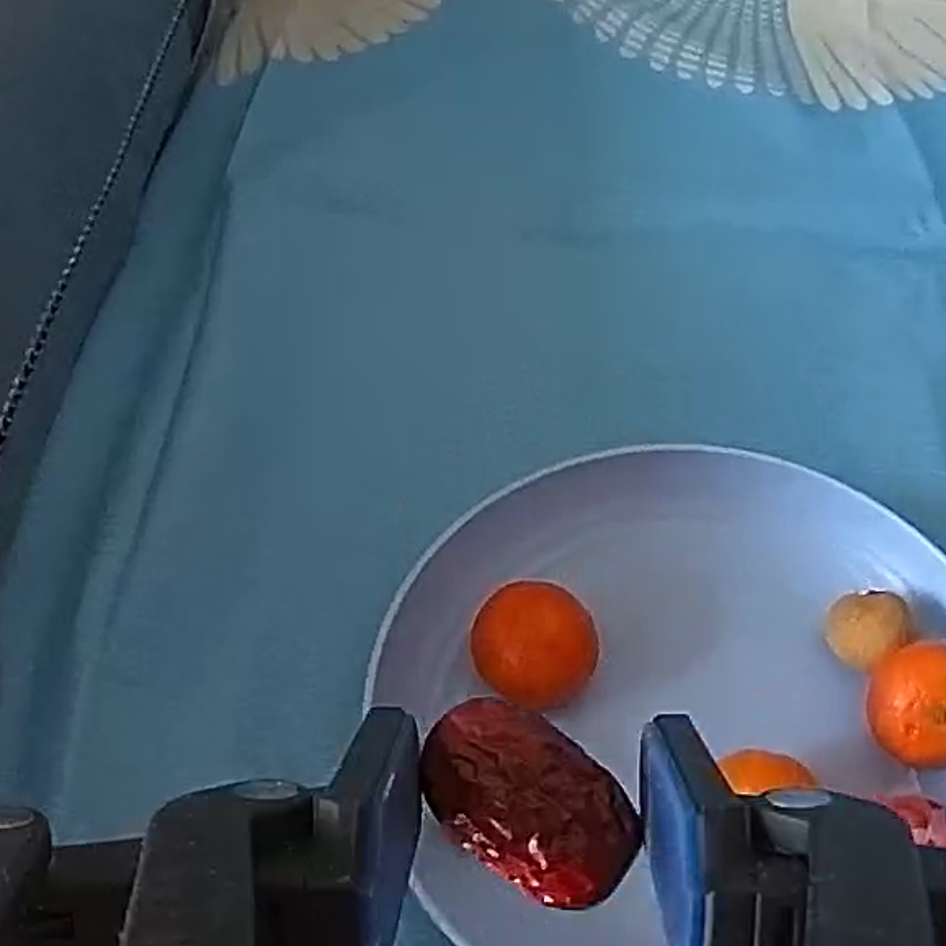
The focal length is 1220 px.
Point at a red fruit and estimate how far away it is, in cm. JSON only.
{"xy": [512, 788], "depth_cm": 14.1}
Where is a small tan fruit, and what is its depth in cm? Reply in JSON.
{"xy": [866, 626], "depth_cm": 35.4}
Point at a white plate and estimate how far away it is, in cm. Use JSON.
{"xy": [713, 561], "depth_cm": 38.3}
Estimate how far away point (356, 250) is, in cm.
46.9
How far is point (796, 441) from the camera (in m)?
0.431
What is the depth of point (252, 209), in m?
0.474
